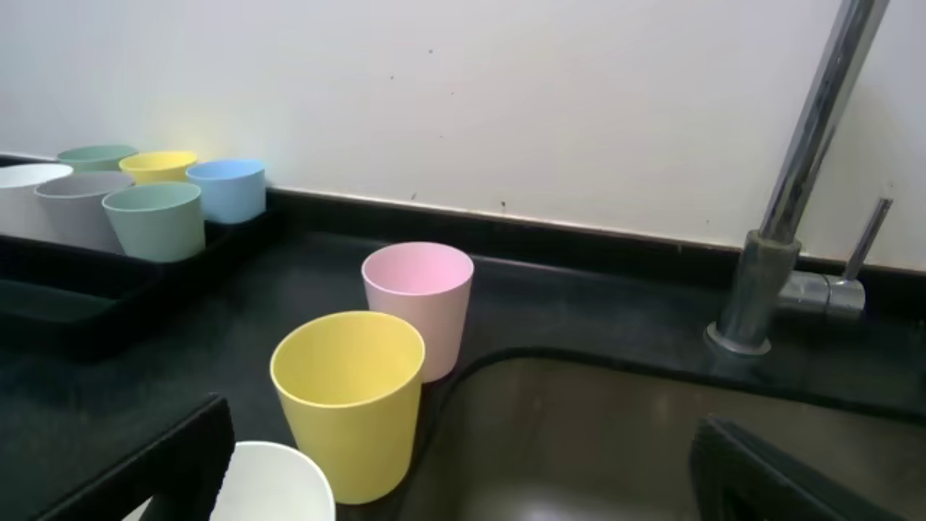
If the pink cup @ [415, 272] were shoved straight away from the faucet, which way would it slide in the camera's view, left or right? left
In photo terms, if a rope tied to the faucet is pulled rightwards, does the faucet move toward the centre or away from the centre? away from the centre
